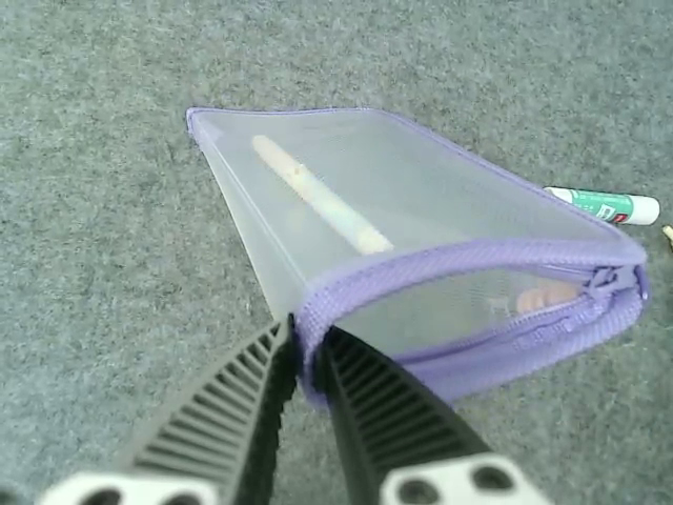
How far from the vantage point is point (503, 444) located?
29.6 cm

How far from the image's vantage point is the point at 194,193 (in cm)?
28.5

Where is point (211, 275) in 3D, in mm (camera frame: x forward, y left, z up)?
(279, 73, -13)

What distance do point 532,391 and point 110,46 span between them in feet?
1.118

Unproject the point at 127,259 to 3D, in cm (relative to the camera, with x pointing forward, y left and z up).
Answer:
(27.1, 11.8, -0.4)

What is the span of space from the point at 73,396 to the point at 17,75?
18.8 centimetres

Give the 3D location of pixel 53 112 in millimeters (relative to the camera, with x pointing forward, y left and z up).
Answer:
(278, 165, 82)

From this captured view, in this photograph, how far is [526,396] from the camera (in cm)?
30.5

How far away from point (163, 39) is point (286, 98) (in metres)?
0.083

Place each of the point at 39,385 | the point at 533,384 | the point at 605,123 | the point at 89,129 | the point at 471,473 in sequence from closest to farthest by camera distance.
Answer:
the point at 471,473 < the point at 39,385 < the point at 89,129 < the point at 533,384 < the point at 605,123

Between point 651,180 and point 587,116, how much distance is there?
0.068m

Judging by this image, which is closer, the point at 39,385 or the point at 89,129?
the point at 39,385

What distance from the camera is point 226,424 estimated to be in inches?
3.54

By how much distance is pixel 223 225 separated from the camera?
0.936 ft

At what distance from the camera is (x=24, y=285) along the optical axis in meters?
0.259

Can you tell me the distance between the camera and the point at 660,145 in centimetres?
36.2

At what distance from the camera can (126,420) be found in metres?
0.256

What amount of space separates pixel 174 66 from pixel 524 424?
31.4 centimetres

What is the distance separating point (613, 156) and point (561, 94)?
0.060 metres

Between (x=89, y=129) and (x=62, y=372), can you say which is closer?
(x=62, y=372)

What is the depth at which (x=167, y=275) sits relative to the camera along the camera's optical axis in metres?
0.274

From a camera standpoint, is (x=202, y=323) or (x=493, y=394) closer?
(x=202, y=323)

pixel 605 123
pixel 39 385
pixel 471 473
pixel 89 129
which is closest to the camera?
pixel 471 473
